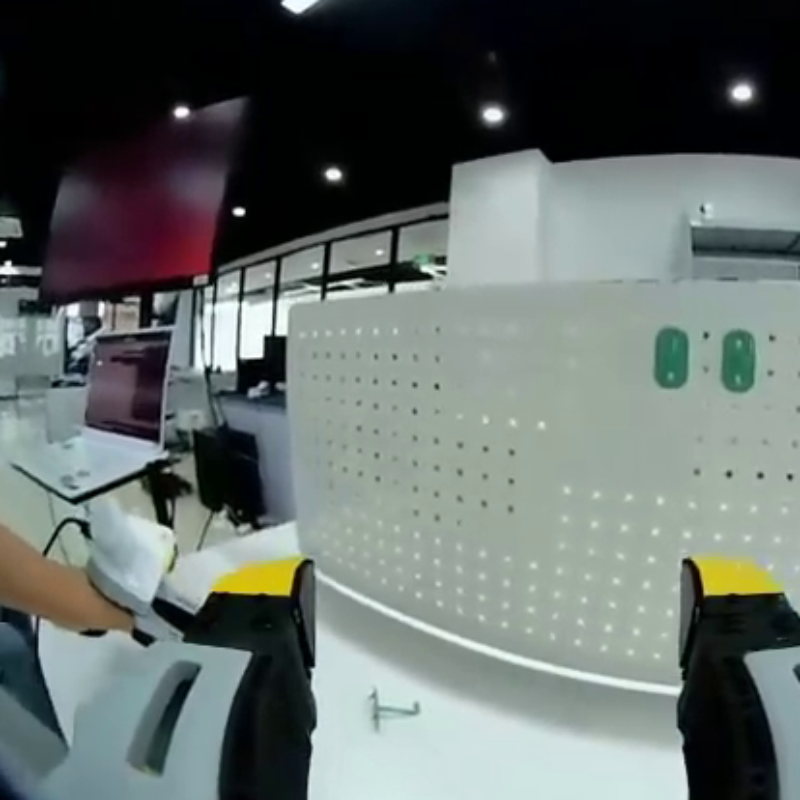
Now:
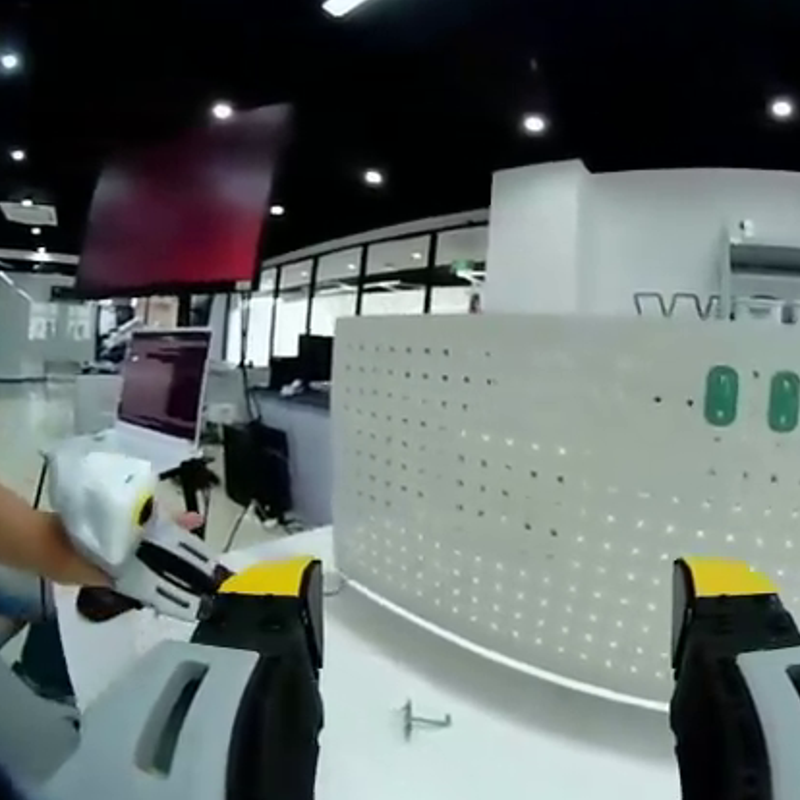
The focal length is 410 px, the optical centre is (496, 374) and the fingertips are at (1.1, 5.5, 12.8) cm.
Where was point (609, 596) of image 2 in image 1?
[572, 572]
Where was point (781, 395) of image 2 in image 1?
[734, 354]
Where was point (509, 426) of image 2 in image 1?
[469, 403]
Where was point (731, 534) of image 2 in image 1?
[693, 500]
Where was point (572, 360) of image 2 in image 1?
[522, 330]
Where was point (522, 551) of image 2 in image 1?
[482, 531]
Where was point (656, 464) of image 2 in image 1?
[610, 432]
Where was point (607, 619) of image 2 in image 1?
[572, 596]
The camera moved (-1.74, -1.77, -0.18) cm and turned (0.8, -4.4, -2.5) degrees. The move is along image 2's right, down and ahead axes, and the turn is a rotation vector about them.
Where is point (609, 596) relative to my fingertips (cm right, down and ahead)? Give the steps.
Same point in image 1: (572, 572)
Lens distortion: too large to triangulate
Estimated depth ≈ 31.6 cm
Right of the camera ≈ 10.0 cm
Down from the camera ≈ 19.7 cm
Offset = (right, down, depth) - fingertips = (10.0, 19.7, 31.6) - (1.1, 5.5, 12.8) = (8.9, 14.2, 18.8) cm
Between the fingers? no
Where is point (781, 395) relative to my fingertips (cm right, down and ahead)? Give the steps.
Same point in image 1: (734, 354)
Lens distortion: too large to triangulate
Estimated depth ≈ 25.0 cm
Right of the camera ≈ 21.1 cm
Down from the camera ≈ 1.5 cm
Offset = (right, down, depth) - fingertips = (21.1, 1.5, 25.0) - (1.1, 5.5, 12.8) = (20.0, -4.0, 12.2) cm
Between the fingers? no
